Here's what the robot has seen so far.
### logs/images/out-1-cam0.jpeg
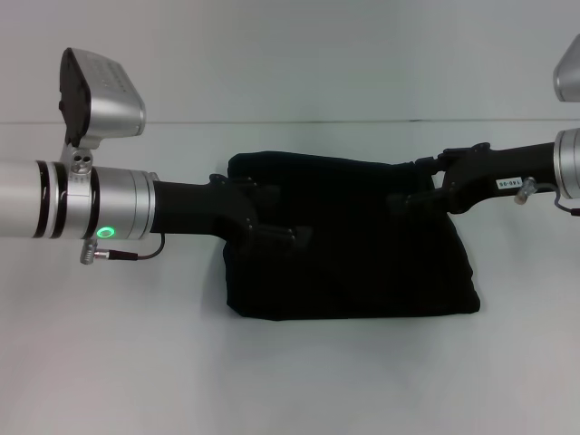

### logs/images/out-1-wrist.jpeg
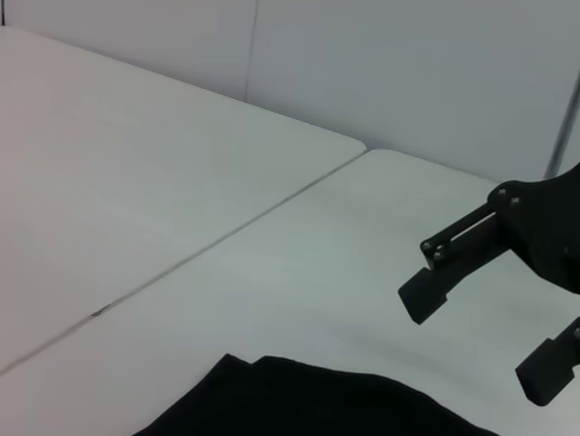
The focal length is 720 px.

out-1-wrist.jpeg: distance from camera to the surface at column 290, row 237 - 586 millimetres.
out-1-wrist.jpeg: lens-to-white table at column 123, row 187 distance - 621 millimetres.
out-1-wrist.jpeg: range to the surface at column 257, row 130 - 810 millimetres.
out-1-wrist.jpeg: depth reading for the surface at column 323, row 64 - 842 millimetres.
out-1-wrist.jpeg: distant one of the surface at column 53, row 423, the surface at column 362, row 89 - The surface at column 362, row 89.
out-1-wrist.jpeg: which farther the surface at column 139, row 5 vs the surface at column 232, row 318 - The surface at column 139, row 5.
